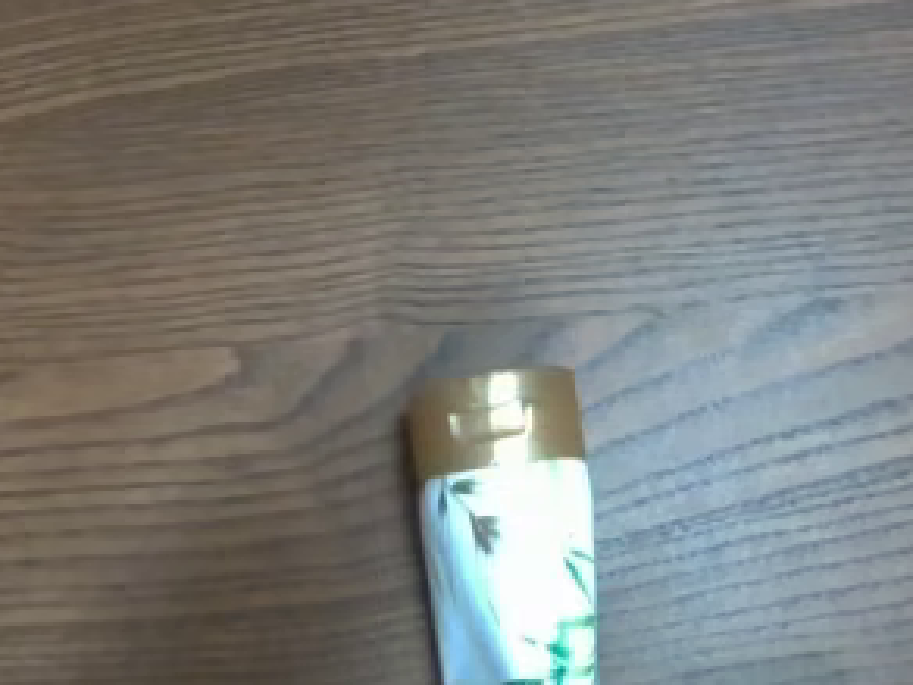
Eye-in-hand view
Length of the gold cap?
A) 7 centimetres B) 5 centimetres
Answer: B) 5 centimetres
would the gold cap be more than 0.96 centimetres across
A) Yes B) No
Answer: A) Yes
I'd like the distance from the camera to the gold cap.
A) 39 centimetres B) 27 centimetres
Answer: B) 27 centimetres
